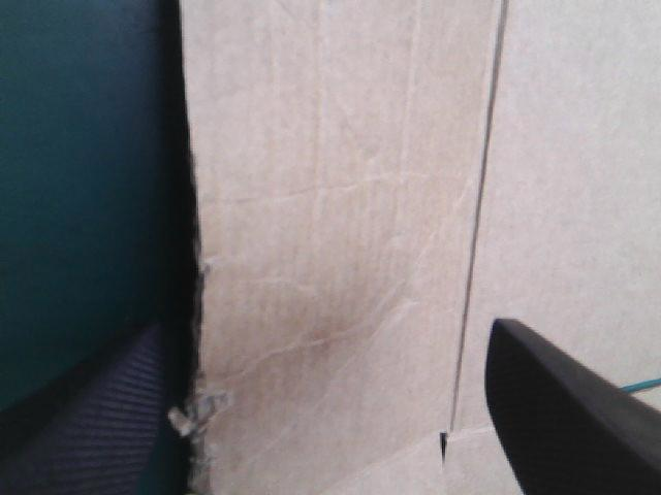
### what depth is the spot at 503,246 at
17.4 cm or so.

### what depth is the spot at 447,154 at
15.4 cm or so.

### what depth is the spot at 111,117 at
12.2 cm or so.

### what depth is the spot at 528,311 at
18.8 cm or so.

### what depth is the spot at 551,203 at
17.6 cm or so.

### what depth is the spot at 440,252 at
16.5 cm or so.

